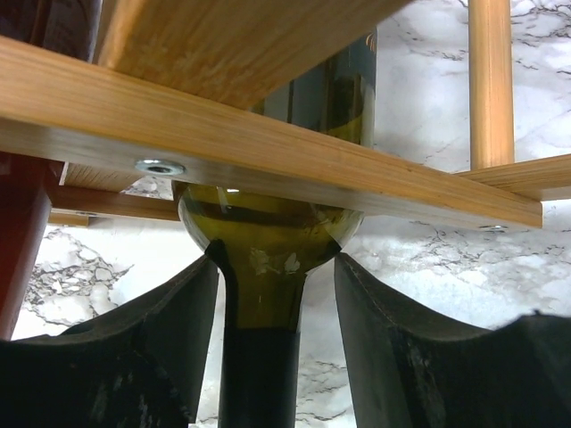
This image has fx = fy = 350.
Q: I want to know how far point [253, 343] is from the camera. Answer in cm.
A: 11.9
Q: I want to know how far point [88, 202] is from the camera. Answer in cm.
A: 12.8
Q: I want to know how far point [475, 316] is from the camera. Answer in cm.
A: 18.6
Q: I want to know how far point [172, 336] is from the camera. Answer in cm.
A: 9.4
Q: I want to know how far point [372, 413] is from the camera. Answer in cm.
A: 8.3
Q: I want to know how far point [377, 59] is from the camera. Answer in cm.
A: 21.5
